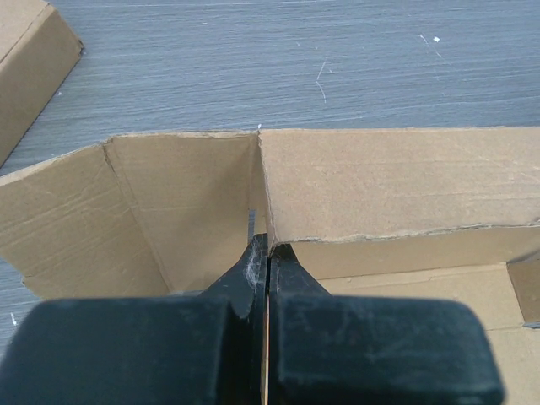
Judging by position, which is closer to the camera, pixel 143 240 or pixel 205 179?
pixel 205 179

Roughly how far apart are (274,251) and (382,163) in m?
0.057

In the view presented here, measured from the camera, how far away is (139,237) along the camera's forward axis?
0.199 metres

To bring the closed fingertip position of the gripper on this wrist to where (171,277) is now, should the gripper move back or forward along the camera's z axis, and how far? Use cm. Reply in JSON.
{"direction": "forward", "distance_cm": 10.6}

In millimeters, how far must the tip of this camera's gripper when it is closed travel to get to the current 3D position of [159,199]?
65

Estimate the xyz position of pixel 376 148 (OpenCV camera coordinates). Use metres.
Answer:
(0.045, -0.024, 0.139)

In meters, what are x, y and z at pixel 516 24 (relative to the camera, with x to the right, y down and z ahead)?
(0.327, -0.239, 0.433)

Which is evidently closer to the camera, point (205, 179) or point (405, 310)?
point (405, 310)

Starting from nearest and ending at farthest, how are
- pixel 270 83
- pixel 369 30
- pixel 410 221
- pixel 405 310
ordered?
pixel 405 310 < pixel 410 221 < pixel 270 83 < pixel 369 30

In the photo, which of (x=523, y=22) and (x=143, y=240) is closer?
(x=143, y=240)

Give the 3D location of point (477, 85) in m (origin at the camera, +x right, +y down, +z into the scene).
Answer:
(0.248, -0.142, 0.392)

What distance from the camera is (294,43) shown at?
0.381 meters

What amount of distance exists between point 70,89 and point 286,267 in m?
0.333

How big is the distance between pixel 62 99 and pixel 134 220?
0.220 meters

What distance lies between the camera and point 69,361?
0.101ft

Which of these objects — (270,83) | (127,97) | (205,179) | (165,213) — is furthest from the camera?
(270,83)

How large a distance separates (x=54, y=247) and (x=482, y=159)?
19.6cm

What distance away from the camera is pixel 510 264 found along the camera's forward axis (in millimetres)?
311

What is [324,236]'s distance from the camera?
11.1 centimetres

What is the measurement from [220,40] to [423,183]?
32.0cm

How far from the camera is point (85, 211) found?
0.155 metres

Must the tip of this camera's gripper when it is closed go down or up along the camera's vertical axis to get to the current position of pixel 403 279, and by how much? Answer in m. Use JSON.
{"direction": "down", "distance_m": 0.053}

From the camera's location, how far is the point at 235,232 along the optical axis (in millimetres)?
208

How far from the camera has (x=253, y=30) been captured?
0.380 metres

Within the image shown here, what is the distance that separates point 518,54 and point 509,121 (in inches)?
4.23

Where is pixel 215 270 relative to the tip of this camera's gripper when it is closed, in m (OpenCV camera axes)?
(-0.040, 0.034, 0.104)

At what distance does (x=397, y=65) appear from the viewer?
388 millimetres
